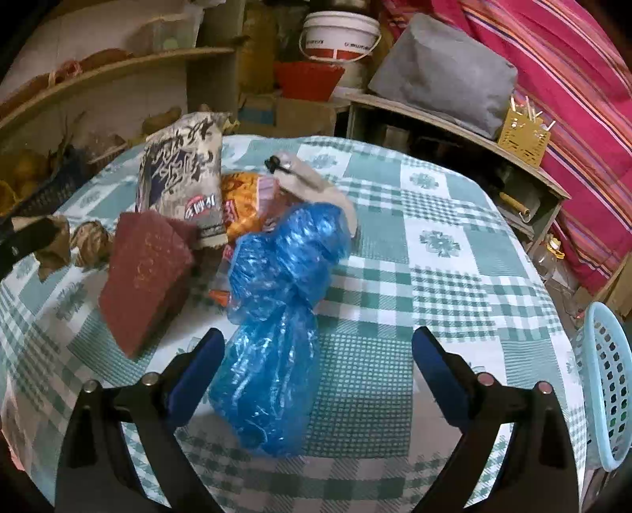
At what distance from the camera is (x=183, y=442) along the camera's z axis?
8.8cm

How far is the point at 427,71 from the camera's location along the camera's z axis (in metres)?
0.54

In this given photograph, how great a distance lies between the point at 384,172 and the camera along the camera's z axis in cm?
33.7

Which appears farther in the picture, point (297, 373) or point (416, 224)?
point (416, 224)

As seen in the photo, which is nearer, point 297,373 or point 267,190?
point 297,373

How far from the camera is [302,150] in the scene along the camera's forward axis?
34.9 cm

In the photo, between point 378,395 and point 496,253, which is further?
point 496,253

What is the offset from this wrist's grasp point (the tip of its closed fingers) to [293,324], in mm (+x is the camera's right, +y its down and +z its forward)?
(-12, -6, -20)

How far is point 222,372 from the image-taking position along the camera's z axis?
0.10 m

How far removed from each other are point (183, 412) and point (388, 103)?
2.659ft

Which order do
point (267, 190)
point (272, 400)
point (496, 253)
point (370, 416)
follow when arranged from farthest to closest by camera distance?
point (496, 253)
point (267, 190)
point (370, 416)
point (272, 400)

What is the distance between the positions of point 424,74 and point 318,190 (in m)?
0.72

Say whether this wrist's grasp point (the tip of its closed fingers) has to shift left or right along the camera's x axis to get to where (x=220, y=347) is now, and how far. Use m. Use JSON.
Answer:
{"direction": "left", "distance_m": 0.046}

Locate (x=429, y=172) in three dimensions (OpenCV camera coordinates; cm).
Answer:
(18.7, -14.4, 35.5)

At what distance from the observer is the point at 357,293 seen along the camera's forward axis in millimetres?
175

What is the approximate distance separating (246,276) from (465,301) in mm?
173

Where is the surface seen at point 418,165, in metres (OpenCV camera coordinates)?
(0.170, -0.158, 0.363)

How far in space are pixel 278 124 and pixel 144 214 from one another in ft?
2.11

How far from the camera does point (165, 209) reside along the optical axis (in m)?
0.15

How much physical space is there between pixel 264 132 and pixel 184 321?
0.70 m

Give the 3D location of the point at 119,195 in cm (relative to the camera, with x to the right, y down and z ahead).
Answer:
(-27.7, -8.9, 24.9)

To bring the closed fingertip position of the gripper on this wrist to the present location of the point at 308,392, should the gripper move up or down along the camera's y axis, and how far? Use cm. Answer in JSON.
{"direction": "down", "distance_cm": 2.4}

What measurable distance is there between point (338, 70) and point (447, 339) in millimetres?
781

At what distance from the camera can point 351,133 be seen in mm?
701

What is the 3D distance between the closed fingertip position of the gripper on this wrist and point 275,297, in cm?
3.2

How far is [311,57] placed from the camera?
678 millimetres

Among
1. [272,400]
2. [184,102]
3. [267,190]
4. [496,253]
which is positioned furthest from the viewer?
[184,102]
